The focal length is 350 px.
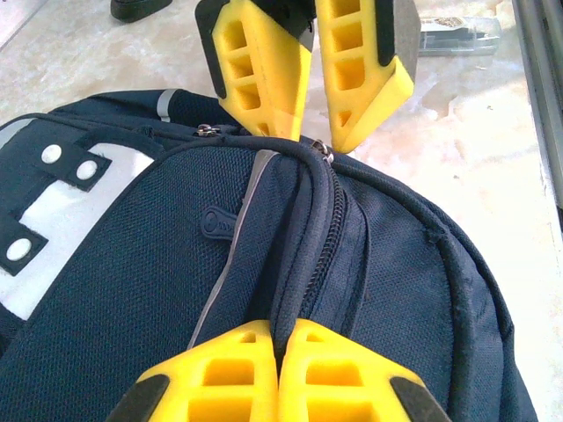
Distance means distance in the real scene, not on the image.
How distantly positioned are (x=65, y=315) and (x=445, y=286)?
156 millimetres

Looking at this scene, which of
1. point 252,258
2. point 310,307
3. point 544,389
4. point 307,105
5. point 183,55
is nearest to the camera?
point 310,307

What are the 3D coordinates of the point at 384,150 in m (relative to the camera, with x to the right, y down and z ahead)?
(0.094, -0.054, 0.296)

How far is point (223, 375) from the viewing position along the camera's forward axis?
7.3 centimetres

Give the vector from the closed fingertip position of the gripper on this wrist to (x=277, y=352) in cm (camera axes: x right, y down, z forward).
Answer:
(0.0, -0.4, -1.8)

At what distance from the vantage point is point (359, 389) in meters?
0.060

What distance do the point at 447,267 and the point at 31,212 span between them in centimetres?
22.4

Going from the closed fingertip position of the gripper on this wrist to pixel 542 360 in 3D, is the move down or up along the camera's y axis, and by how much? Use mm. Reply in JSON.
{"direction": "down", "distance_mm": 51}

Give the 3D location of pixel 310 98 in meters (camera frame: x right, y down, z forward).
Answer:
(0.035, -0.115, 0.347)

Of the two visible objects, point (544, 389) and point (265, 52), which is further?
point (544, 389)

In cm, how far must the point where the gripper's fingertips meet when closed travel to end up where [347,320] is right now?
2.2

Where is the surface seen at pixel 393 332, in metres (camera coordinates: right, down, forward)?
(0.035, 0.035, 0.102)

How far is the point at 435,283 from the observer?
108 mm

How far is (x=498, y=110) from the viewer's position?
0.969 feet

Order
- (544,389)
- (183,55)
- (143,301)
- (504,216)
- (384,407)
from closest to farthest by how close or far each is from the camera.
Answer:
(384,407)
(143,301)
(544,389)
(504,216)
(183,55)

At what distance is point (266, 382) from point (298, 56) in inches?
5.72

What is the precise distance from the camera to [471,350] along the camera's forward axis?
98mm

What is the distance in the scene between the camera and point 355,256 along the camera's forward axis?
0.109 metres

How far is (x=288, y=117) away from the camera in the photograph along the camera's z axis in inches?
5.98

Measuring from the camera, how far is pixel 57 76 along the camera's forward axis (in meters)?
0.463

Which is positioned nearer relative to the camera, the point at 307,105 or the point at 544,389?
the point at 544,389

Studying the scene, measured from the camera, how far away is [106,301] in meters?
0.150

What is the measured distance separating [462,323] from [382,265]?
2.8cm

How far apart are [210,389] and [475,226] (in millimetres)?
243

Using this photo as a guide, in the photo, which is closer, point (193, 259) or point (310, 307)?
point (310, 307)

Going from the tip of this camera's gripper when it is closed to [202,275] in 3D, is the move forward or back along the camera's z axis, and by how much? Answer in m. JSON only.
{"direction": "forward", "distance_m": 0.039}

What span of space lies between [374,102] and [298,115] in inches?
1.86
